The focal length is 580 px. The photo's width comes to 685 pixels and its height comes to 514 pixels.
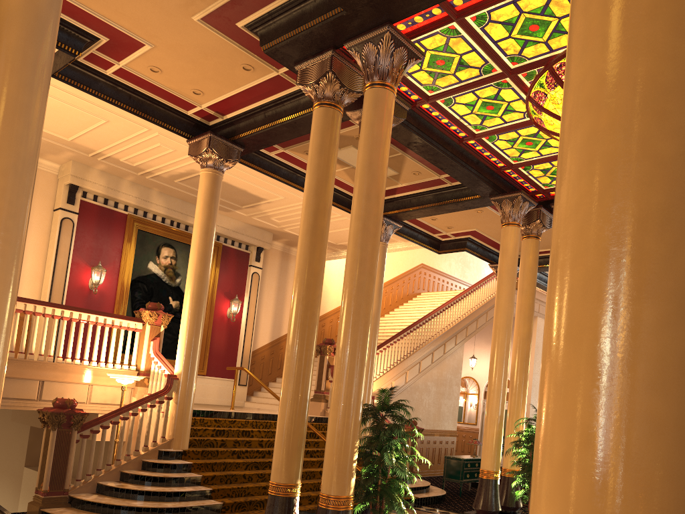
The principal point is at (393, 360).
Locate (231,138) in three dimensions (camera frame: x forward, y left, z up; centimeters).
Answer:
(941, 258, 359)

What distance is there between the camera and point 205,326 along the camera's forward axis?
48.6 feet

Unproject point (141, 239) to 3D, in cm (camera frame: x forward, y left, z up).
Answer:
(1347, 576, 280)

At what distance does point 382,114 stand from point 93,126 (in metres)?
6.57

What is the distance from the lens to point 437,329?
16.7 meters

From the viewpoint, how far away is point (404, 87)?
7.87 meters

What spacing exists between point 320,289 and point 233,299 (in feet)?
29.7

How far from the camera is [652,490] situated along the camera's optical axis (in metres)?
0.93

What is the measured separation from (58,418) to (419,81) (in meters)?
6.43

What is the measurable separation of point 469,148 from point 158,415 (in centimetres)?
642

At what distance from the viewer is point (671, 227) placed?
97 cm

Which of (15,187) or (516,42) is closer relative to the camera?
(15,187)

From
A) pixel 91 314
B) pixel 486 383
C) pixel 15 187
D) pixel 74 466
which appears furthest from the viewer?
pixel 486 383

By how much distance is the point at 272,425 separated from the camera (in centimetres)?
1140

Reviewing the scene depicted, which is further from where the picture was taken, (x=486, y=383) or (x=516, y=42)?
(x=486, y=383)

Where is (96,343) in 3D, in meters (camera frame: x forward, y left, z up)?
(9.29, 4.66, 0.27)

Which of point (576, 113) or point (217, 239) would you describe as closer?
point (576, 113)

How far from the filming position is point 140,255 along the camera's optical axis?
44.2 feet

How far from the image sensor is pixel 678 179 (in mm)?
970

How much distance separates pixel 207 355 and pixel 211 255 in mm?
6019

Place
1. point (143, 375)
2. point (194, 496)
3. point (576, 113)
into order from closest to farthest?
point (576, 113)
point (194, 496)
point (143, 375)

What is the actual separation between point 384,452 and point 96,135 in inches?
334

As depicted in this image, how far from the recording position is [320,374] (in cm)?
1320
